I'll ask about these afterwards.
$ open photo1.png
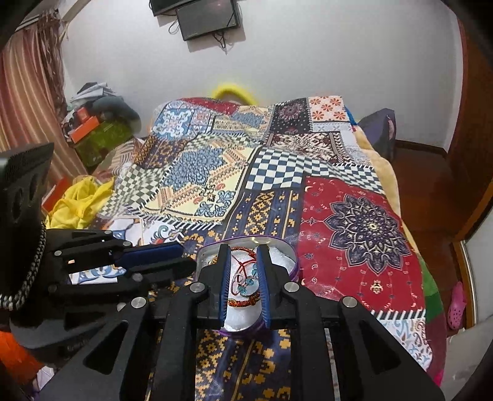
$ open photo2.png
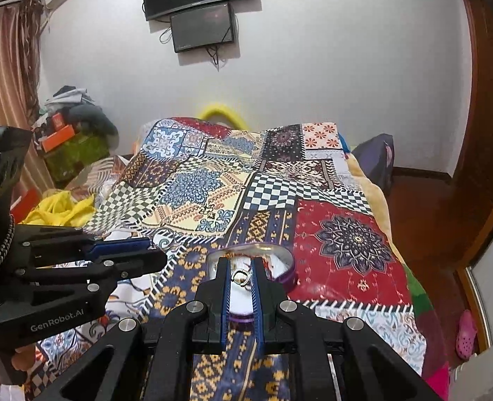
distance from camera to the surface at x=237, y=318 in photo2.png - 0.173 meters
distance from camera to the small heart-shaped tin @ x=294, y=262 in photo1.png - 0.152 meters
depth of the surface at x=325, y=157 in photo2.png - 0.637 meters
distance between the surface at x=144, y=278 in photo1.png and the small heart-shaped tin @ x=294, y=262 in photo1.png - 0.119 meters
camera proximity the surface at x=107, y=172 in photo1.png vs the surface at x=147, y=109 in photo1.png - The surface at x=107, y=172 in photo1.png
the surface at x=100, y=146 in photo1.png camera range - 1.205 meters
